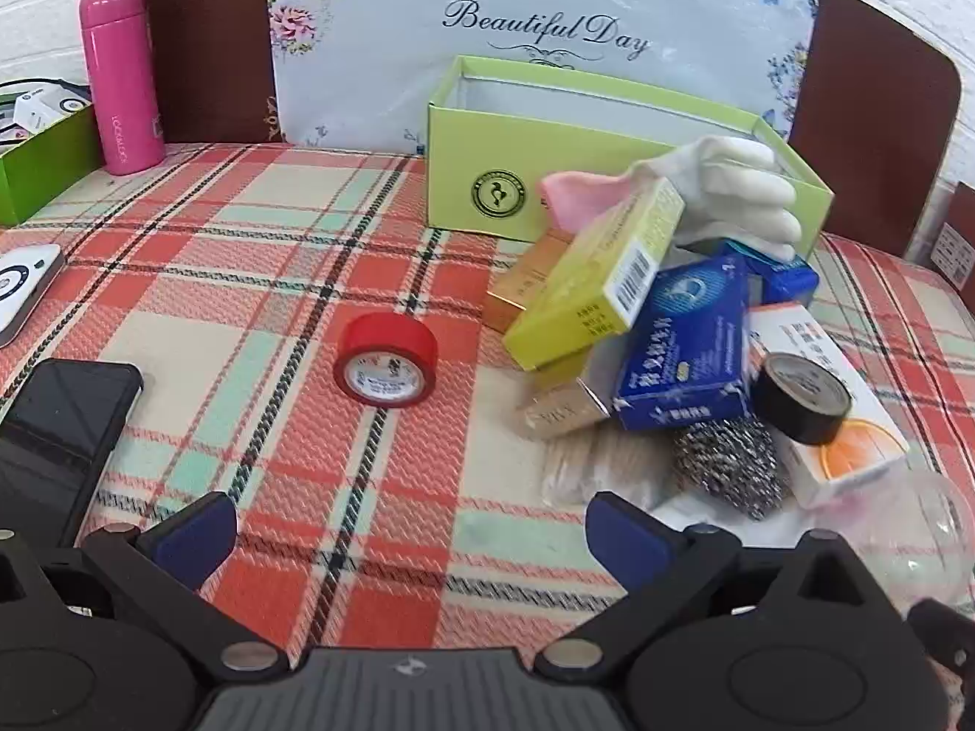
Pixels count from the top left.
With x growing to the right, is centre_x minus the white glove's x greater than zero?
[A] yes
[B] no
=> [B]
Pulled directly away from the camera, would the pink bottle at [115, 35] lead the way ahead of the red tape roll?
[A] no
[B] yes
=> [B]
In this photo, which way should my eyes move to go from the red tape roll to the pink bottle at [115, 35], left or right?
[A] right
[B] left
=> [B]
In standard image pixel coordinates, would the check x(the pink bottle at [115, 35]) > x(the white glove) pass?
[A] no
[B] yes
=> [A]
